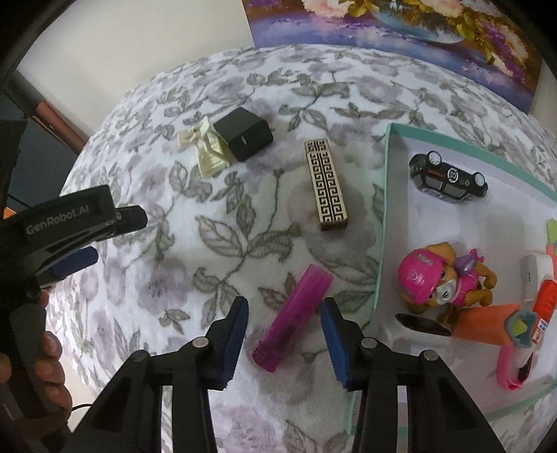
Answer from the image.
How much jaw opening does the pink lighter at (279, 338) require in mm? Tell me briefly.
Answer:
My estimate is 20 mm.
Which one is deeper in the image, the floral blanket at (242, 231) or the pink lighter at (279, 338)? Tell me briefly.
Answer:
It's the floral blanket.
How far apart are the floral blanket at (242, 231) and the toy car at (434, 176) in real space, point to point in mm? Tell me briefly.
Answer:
Around 159 mm, point to point.
